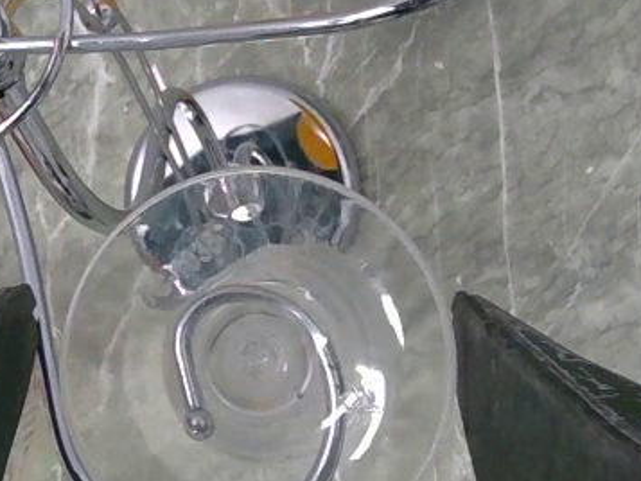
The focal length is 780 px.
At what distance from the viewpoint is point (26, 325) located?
14.4 centimetres

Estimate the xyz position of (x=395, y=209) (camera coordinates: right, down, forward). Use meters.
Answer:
(0.045, -0.019, 0.475)

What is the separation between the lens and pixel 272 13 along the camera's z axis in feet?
1.612

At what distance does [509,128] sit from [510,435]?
378mm

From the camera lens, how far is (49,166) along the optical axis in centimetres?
20.3

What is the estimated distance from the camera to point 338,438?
137 millimetres

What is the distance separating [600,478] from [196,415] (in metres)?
0.077

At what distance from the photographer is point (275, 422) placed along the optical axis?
14.0 centimetres

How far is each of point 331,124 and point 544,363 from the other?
0.371 meters

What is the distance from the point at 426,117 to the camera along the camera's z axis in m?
0.476

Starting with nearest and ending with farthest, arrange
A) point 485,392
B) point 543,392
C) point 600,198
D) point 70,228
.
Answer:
1. point 543,392
2. point 485,392
3. point 600,198
4. point 70,228

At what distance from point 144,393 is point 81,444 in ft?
0.048

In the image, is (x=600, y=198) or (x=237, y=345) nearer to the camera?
(x=237, y=345)

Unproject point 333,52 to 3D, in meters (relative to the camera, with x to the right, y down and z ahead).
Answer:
(0.007, -0.118, 0.485)

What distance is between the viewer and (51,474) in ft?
1.604

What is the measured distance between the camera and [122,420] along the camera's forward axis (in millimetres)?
141

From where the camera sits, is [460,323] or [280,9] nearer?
[460,323]

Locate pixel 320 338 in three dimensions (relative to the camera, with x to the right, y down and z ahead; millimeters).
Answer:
(0, 18, 142)

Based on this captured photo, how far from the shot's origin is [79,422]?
14.1cm

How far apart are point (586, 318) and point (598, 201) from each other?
0.068 meters

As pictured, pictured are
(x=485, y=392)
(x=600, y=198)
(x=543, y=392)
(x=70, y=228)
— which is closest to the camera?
(x=543, y=392)

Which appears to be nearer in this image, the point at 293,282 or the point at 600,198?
the point at 293,282

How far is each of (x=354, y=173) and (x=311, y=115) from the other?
43 mm
